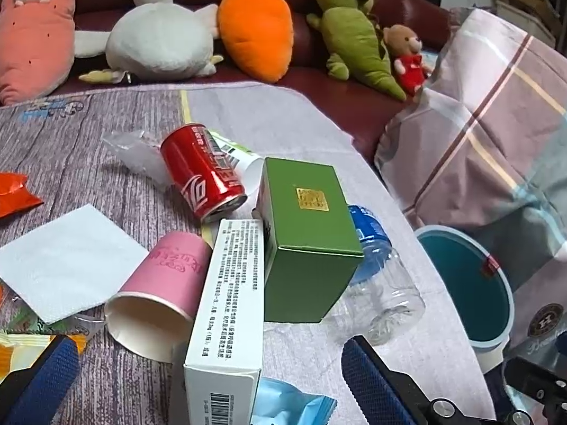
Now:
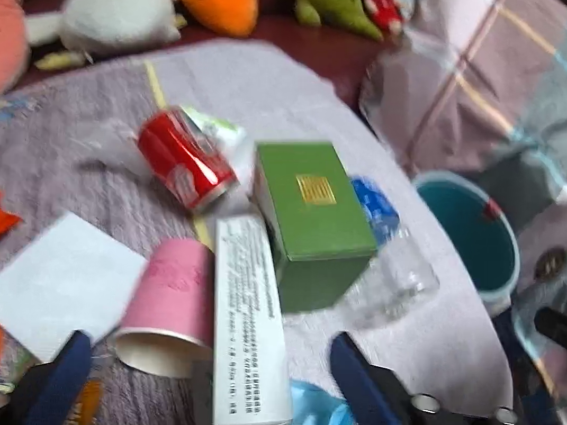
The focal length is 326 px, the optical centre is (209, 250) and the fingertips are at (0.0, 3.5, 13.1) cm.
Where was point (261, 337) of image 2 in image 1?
[242, 302]
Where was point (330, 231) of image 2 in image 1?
[320, 233]
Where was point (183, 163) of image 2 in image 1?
[199, 174]
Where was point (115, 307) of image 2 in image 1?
[113, 285]
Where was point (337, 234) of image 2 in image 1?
[326, 236]
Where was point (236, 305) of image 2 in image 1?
[224, 277]
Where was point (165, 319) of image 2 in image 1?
[157, 290]
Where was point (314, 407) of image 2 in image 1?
[289, 407]
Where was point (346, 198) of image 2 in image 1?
[339, 210]
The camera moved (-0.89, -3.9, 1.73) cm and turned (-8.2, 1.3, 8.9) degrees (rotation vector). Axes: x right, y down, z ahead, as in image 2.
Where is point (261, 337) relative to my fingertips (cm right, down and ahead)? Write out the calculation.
In image 1: (242, 302)
Lens distortion: small
Without the rotation = (242, 302) rotated by (8.2, -1.3, -8.9) degrees = (238, 250)
Disparity in y = 250 - 337 = -87 px
Pixels from centre = 250 - 250 = 0 px
Depth = (focal length × move down - pixels from centre × move ahead) / disparity = (326 × (-3.9) - 0 × 1.73) / (-87) = (-1271.4 - 0) / (-87) = -1271.4 / (-87) = 14.6 cm
Right of the camera = (x - centre x) × depth / focal length = (261 - 209) × 14.6 / 326 = 2.3 cm
Down from the camera = (y - centre y) × depth / focal length = (337 - 250) × 14.6 / 326 = 3.9 cm
From the fingertips = (right, down, depth) - fingertips = (2.3, 3.9, 14.6) - (0.0, 3.5, 13.1) = (2.3, 0.4, 1.5) cm
Between the fingers? maybe
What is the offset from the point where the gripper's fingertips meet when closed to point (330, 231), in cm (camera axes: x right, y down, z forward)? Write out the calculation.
In image 1: (320, 233)
Lens distortion: small
Without the rotation = (320, 233) rotated by (8.2, -1.3, -8.9) degrees = (306, 169)
Disparity in y = 169 - 231 = -62 px
Pixels from centre = 169 - 250 = -81 px
Depth = (focal length × move down - pixels from centre × move ahead) / disparity = (326 × (-3.9) - (-81) × 1.73) / (-62) = (-1271.4 - (-140.13)) / (-62) = -1131.27 / (-62) = 18.2 cm
Right of the camera ≈ 7.1 cm
Down from the camera ≈ -1.1 cm
From the fingertips = (right, down, depth) - fingertips = (7.1, -1.1, 18.2) - (0.0, 3.5, 13.1) = (7.1, -4.6, 5.1) cm
Between the fingers? no
